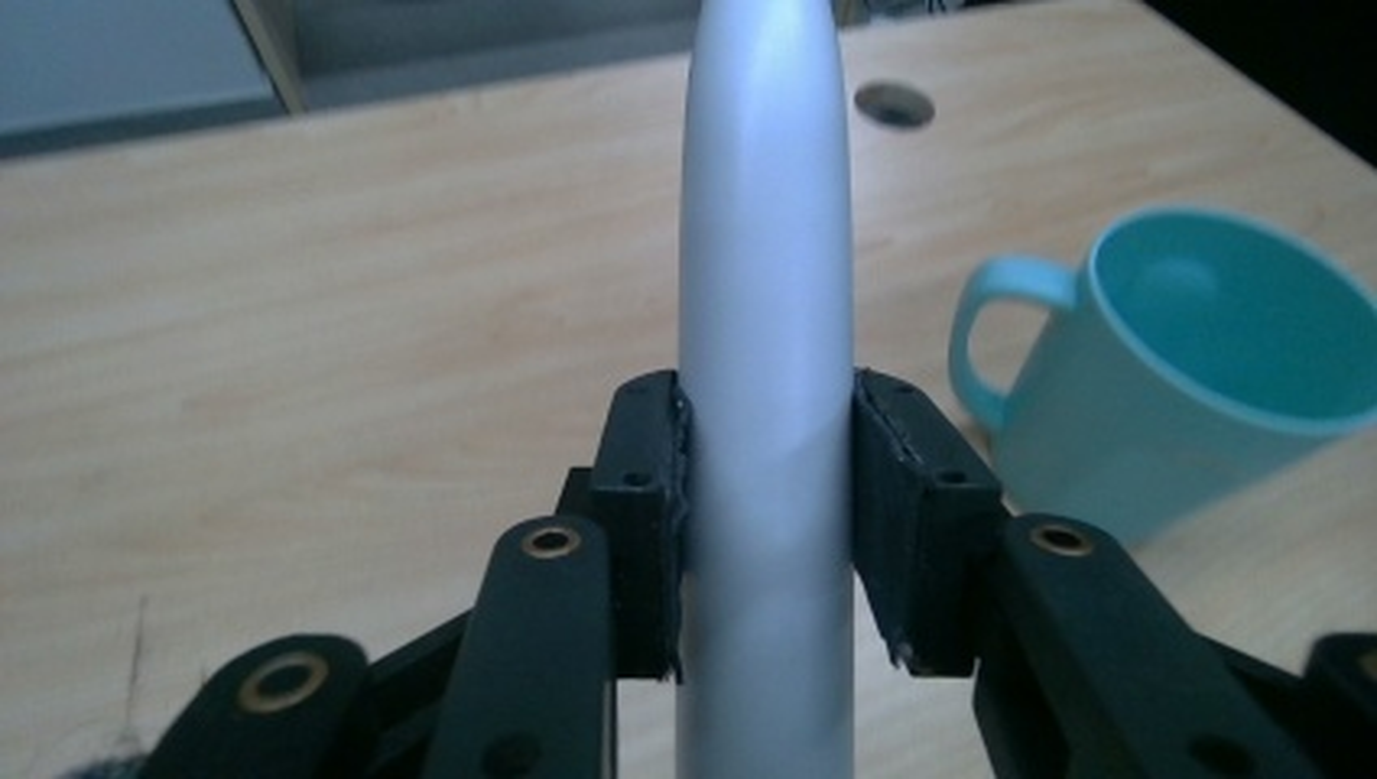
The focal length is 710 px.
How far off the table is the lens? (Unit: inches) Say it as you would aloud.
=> ten inches
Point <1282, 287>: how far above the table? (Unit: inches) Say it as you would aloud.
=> three inches
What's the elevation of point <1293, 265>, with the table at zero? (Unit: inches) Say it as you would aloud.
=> four inches
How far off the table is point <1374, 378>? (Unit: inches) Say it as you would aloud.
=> four inches
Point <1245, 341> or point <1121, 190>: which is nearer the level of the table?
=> point <1121, 190>
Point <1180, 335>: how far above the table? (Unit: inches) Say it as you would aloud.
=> two inches
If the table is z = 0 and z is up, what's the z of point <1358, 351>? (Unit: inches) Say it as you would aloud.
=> four inches
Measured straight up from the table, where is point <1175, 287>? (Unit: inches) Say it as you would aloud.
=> three inches
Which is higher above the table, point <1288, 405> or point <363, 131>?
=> point <1288, 405>
